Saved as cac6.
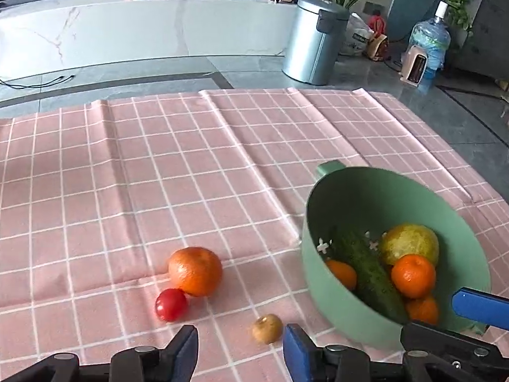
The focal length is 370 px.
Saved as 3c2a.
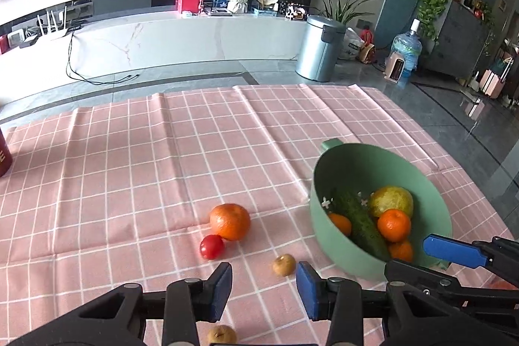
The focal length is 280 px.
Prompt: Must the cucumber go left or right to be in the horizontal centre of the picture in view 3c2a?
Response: Left.

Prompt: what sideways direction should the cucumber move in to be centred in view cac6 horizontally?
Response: Left.

